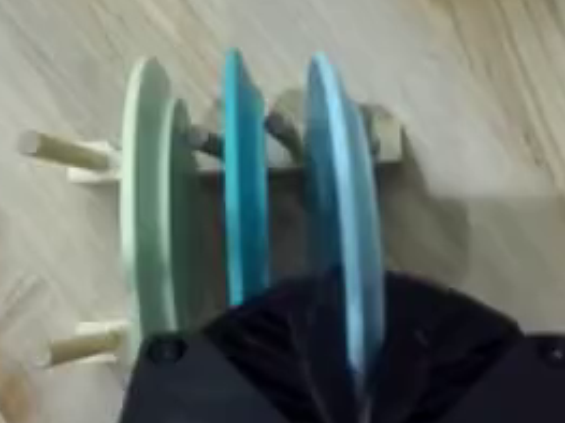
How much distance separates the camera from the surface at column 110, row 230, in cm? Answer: around 31.9 cm
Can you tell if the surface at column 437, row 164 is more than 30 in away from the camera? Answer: nope
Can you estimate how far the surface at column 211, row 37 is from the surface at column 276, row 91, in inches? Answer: around 1.3 in
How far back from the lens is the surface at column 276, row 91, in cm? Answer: around 31.1 cm
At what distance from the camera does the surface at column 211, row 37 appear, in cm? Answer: around 31.7 cm
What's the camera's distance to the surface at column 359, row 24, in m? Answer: around 0.308 m
